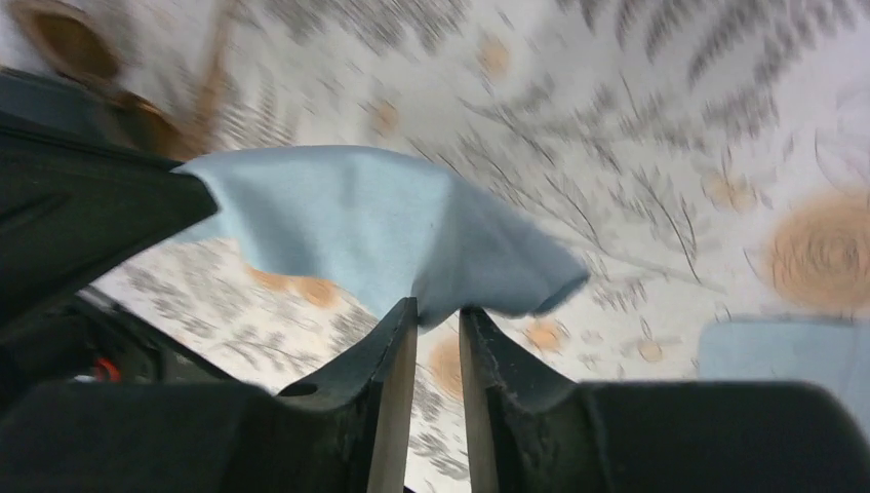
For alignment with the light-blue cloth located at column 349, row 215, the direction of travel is left.
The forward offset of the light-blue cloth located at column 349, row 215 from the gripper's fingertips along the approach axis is 21 mm.
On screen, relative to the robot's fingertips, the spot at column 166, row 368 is lower.
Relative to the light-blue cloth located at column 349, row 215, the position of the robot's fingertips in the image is lower.
